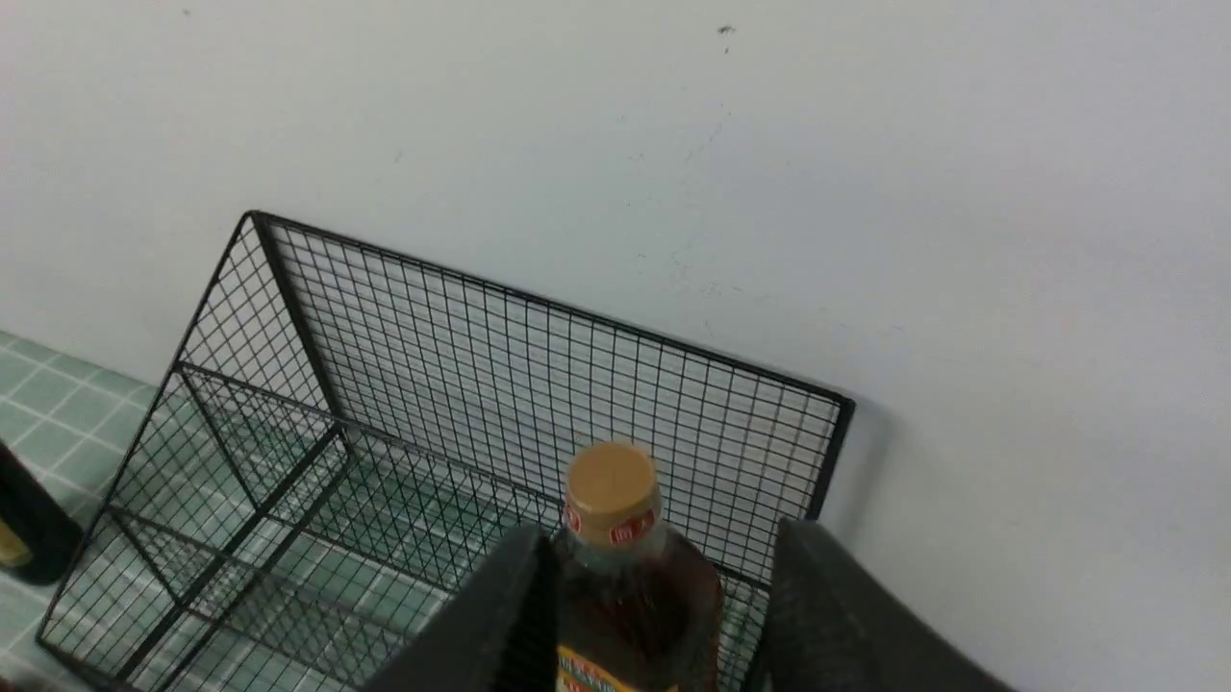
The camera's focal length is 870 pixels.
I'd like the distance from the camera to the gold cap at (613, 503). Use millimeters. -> Roughly 295 millimeters from the viewpoint.
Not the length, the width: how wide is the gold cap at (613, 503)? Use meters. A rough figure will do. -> About 0.03 meters.
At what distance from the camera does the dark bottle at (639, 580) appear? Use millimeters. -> 323 millimeters.
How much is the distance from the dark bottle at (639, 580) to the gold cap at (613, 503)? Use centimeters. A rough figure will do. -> Around 4 centimeters, point to point.
